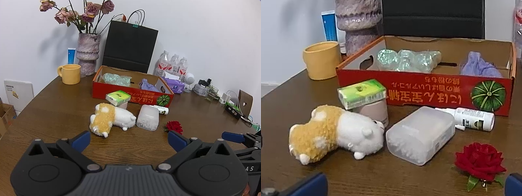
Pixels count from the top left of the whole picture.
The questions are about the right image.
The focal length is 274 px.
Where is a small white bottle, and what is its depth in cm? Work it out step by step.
Location: (472, 119)
Edges: (463, 130), (465, 108)
Size in the image = sqrt((465 - 463)^2 + (130 - 108)^2) = 22 px
Real size ≈ 3.6 cm
Depth = focal length * real size / size in the image = 274 * 3.6 / 22 = 44.8 cm
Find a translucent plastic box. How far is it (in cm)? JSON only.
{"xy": [422, 136], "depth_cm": 35.0}
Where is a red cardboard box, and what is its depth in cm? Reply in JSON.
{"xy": [428, 95], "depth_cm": 47.8}
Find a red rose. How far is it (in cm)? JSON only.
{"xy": [480, 161], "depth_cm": 31.6}
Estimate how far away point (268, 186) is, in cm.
33.3
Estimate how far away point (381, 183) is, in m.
0.33
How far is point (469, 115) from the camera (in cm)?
41.7
